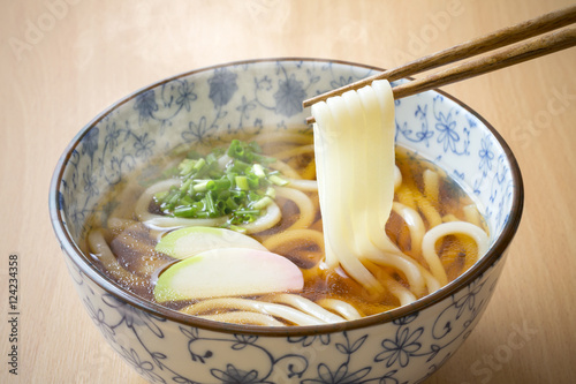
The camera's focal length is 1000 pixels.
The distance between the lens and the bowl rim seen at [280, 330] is 35.4 centimetres.
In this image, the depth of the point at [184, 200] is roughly 49.6 centimetres.
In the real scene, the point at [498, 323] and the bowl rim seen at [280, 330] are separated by 15.9 centimetres, point to point.
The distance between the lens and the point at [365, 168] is 45.7 centimetres.
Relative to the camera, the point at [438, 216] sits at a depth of 48.6 centimetres.
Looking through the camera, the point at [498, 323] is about 47.5 centimetres away.
